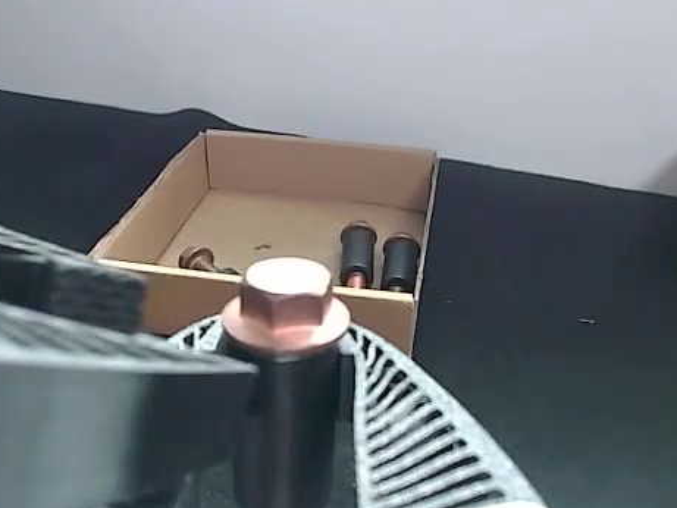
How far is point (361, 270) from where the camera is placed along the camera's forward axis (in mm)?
357

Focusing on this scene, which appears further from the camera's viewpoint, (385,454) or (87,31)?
(87,31)

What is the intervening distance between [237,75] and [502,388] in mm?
330

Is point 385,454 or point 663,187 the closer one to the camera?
point 385,454

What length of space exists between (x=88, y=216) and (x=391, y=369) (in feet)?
1.19

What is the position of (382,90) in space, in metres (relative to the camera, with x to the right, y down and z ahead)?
(0.033, -0.122, 0.491)

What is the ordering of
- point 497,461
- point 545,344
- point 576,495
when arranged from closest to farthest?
1. point 497,461
2. point 576,495
3. point 545,344

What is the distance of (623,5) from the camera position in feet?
1.34

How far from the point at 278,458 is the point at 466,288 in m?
0.27

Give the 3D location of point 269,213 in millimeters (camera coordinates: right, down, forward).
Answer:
(-46, -27, 437)

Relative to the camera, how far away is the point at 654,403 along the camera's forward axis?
0.31m

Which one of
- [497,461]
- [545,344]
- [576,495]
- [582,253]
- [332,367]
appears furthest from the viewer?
[582,253]

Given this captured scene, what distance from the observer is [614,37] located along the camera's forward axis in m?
0.42

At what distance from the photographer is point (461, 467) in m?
0.09

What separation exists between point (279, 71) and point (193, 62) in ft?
0.25

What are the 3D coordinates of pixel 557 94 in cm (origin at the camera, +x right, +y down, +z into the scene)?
(14.7, -10.7, 45.3)

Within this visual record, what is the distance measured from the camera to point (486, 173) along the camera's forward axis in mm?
493

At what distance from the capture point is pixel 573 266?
0.40 meters

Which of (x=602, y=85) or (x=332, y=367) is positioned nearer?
(x=332, y=367)

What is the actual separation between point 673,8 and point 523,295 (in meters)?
0.20

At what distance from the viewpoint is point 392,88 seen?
488 millimetres

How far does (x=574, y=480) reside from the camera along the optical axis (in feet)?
0.90

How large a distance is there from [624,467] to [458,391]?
0.07 m
